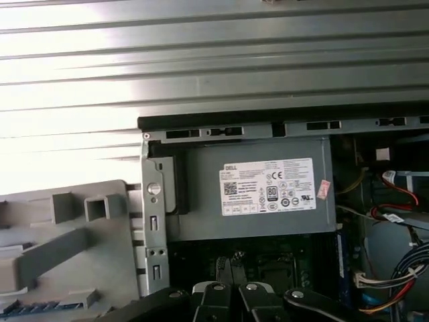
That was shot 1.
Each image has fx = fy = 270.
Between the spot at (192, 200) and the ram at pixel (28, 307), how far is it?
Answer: 31.7 cm
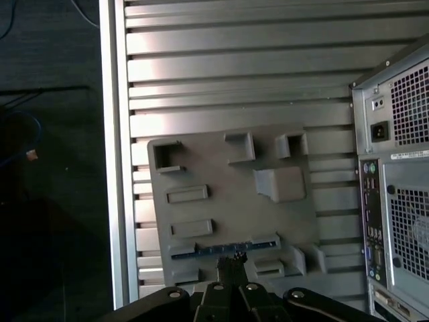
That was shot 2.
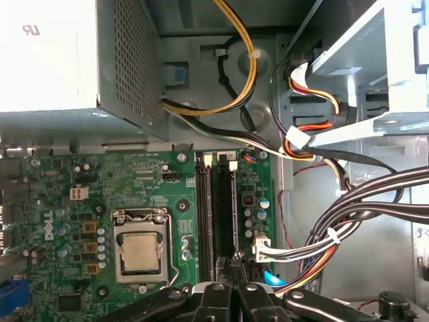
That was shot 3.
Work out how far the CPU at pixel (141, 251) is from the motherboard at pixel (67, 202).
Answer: 7.9 cm
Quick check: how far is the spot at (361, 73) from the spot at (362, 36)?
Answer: 6.4 cm
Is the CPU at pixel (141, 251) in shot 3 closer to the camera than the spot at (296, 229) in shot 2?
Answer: yes
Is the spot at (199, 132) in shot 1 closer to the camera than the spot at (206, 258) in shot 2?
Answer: yes
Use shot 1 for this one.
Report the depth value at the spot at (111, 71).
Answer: 38.2 cm
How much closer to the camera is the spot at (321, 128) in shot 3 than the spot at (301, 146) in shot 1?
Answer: 3.5 cm
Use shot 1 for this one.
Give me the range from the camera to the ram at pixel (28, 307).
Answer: 35.6 cm
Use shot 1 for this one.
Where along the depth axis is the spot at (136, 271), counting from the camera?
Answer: 37.0 cm
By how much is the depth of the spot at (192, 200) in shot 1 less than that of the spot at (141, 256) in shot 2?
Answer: 15.3 cm
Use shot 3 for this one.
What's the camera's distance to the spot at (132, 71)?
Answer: 14.3 cm
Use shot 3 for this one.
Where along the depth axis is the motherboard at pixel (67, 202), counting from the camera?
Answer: 23.4 cm
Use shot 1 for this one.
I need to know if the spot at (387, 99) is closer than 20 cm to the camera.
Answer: no
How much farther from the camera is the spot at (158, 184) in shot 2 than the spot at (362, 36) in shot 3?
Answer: 23.3 cm
